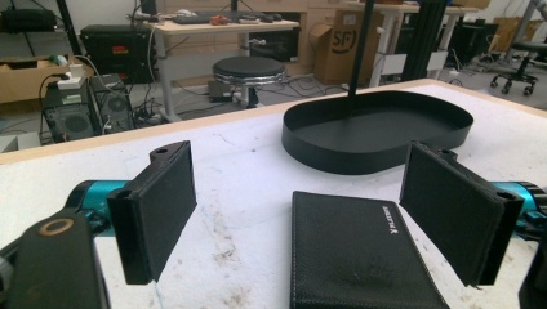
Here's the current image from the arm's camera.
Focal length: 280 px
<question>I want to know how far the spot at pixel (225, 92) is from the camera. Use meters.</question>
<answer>2.28m</answer>
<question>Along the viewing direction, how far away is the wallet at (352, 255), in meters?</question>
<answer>0.20m</answer>
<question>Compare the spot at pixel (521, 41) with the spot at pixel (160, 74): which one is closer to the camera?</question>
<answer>the spot at pixel (160, 74)</answer>
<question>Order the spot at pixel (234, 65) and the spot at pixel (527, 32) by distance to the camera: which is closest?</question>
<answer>the spot at pixel (234, 65)</answer>
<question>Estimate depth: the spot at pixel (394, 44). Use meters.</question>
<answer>2.30m</answer>
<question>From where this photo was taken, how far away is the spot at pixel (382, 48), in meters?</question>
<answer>2.16m</answer>
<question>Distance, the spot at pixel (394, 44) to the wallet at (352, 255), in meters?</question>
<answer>2.50m</answer>
